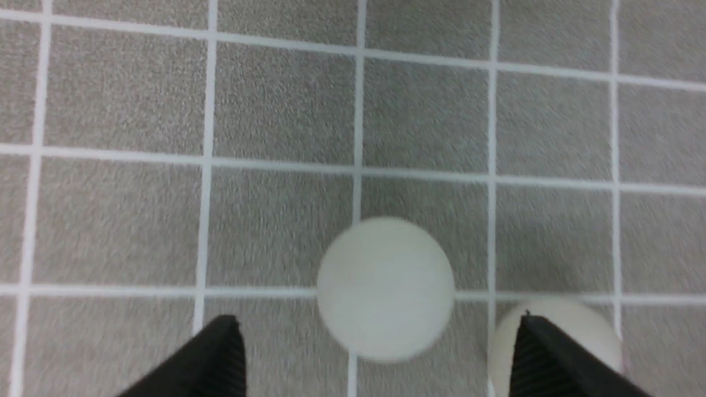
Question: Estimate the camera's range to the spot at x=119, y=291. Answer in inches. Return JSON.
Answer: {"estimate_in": 7}

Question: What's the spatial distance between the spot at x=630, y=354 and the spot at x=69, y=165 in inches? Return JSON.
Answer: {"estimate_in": 8}

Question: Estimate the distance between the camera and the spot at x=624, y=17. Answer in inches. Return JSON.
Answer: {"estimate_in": 9}

